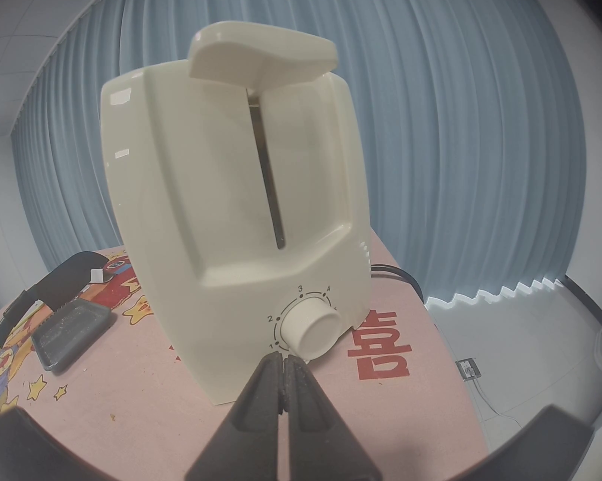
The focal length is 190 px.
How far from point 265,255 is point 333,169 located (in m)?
0.051

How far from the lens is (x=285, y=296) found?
0.083m

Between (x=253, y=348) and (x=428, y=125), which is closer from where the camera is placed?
(x=253, y=348)

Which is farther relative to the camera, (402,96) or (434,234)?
(434,234)

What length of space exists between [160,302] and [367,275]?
11.4 cm

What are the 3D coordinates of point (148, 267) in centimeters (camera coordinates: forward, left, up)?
(5.5, 5.3, -0.9)

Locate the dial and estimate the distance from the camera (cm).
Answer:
(308, 327), 7.8 cm

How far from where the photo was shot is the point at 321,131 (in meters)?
0.083

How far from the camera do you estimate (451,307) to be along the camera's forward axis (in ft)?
3.373

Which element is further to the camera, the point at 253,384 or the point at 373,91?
the point at 373,91

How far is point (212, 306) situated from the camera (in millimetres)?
68

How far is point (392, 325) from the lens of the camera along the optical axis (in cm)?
12.7

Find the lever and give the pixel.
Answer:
(264, 51)

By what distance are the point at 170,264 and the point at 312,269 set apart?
0.193 ft

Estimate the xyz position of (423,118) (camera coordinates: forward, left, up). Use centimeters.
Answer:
(72.9, -56.0, 55.9)

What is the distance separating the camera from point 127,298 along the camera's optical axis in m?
0.194

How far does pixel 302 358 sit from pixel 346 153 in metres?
0.099

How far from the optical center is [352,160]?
0.091 metres

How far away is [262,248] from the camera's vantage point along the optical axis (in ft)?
0.257
